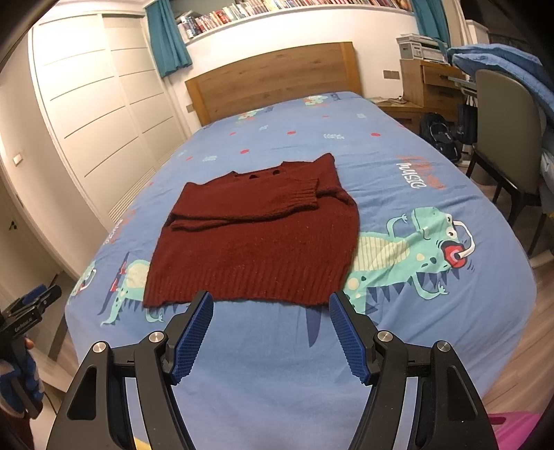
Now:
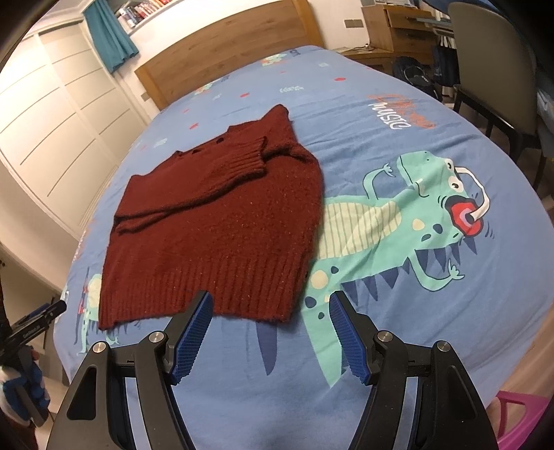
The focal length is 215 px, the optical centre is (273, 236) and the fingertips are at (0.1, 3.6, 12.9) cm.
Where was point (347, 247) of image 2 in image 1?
[373, 265]
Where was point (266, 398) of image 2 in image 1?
[304, 367]
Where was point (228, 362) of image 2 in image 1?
[279, 338]
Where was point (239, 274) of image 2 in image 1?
[296, 274]
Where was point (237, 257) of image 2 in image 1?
[295, 263]
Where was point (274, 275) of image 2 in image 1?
[323, 278]
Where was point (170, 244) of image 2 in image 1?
[235, 246]
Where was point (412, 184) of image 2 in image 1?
[419, 230]
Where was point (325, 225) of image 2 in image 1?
[359, 250]
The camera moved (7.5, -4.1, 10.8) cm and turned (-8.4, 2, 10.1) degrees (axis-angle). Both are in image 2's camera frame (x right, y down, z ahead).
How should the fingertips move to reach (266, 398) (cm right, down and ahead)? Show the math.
In image 1: (304, 367)
Lens distortion: too large to triangulate
Depth by eye ~ 18.3 cm
Right of the camera ~ -0.7 cm
Down from the camera ~ 17.5 cm
From the fingertips = (right, down, depth) - fingertips = (-0.7, 17.5, 18.3) - (0.1, 3.6, 12.9) = (-0.8, 13.9, 5.4) cm
Between the fingers? no
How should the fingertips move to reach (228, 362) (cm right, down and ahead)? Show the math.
In image 1: (279, 338)
Lens distortion: too large to triangulate
Depth by eye ~ 21.6 cm
Right of the camera ~ -5.2 cm
Down from the camera ~ 14.9 cm
From the fingertips = (right, down, depth) - fingertips = (-5.2, 14.9, 21.6) - (0.1, 3.6, 12.9) = (-5.3, 11.3, 8.7) cm
Between the fingers? no
